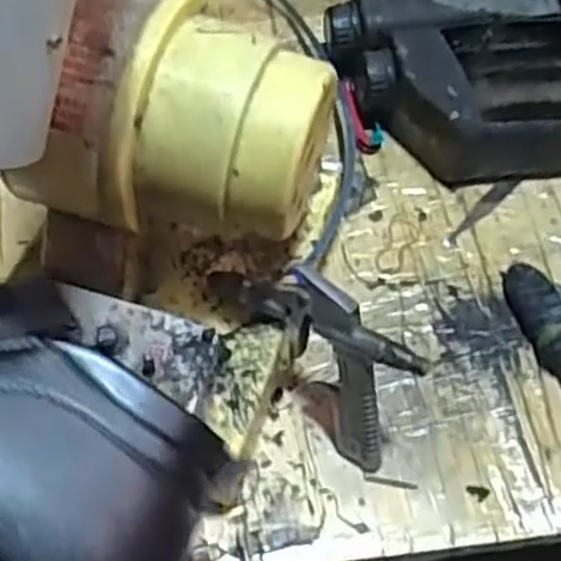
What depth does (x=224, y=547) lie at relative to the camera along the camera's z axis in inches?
18.71

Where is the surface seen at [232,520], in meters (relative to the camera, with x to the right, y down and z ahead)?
(-0.027, 0.137, 0.484)

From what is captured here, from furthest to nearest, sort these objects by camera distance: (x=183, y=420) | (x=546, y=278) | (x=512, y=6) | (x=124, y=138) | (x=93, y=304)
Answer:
(x=512, y=6)
(x=546, y=278)
(x=93, y=304)
(x=124, y=138)
(x=183, y=420)

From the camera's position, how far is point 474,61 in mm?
653

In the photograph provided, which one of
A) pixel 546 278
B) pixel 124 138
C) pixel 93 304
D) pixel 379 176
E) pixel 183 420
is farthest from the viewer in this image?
pixel 379 176

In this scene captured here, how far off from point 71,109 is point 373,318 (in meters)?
0.259

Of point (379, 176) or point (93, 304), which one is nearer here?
point (93, 304)

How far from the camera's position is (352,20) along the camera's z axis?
633 mm

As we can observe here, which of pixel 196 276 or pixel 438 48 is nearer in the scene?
pixel 196 276

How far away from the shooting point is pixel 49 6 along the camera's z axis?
0.825 feet

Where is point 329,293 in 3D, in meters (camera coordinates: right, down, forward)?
(0.026, 0.007, 0.446)

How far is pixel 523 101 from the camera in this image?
0.653m

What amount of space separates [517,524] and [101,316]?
0.263 m

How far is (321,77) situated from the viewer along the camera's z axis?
15.38 inches

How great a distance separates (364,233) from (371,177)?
2.02 inches

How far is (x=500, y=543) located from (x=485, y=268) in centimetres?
18.5

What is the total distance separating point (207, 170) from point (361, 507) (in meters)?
0.224

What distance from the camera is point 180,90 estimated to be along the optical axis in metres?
0.378

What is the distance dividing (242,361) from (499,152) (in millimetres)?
243

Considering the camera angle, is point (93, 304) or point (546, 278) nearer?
point (93, 304)

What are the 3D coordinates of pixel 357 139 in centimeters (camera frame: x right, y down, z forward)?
(5.7, -10.6, 63.4)

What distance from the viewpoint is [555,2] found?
2.334ft

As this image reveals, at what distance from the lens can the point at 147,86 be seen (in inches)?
14.71
